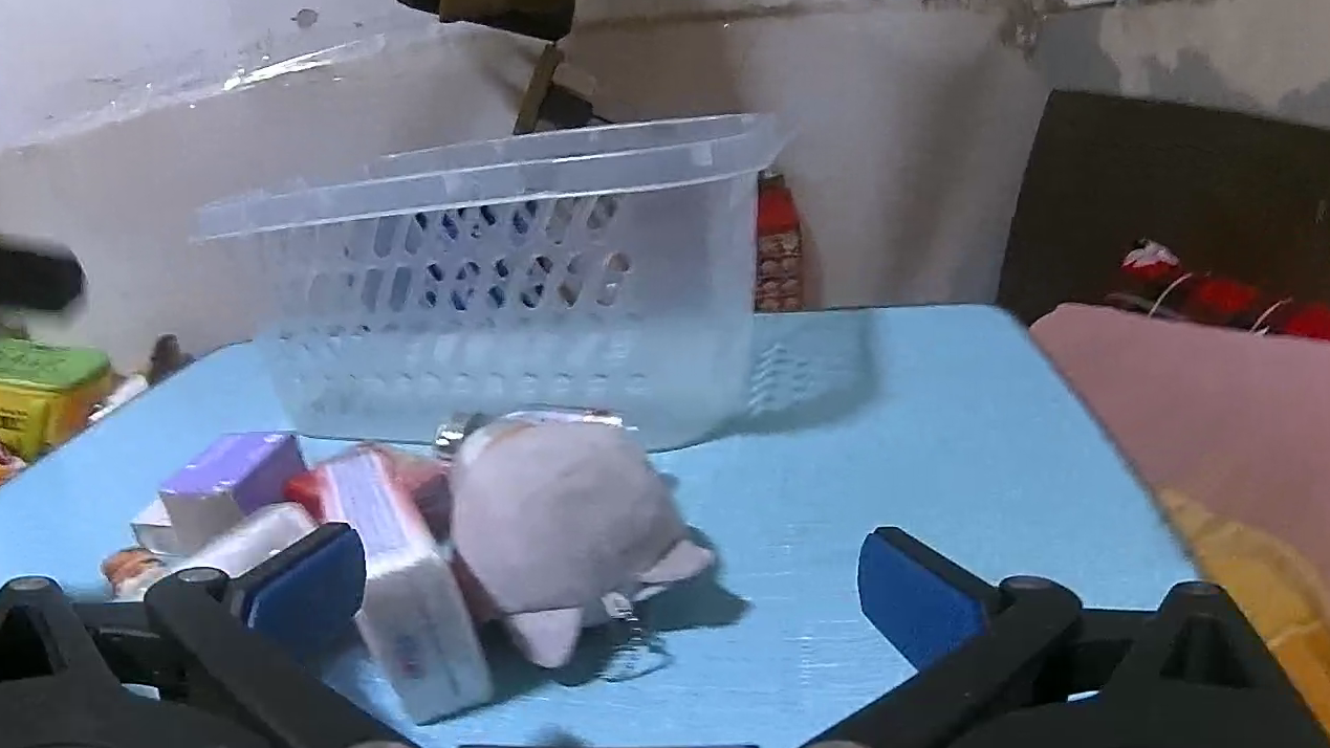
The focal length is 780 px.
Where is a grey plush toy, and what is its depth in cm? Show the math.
Pixel: (567, 528)
Opposite edges: (474, 580), (650, 461)
Apparent size = √((650 − 474)² + (580 − 461)²) = 212 px
Real size ≈ 6.1 cm
Distance from the camera = focal length × real size ÷ apparent size = 780 × 6.1 ÷ 212 = 22.4 cm
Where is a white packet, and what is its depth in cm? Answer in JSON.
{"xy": [415, 601], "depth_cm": 17.7}
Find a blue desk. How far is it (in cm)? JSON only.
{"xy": [887, 402], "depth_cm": 34.3}
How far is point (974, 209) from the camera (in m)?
1.19
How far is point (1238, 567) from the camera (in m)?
0.43
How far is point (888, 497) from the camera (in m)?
0.27
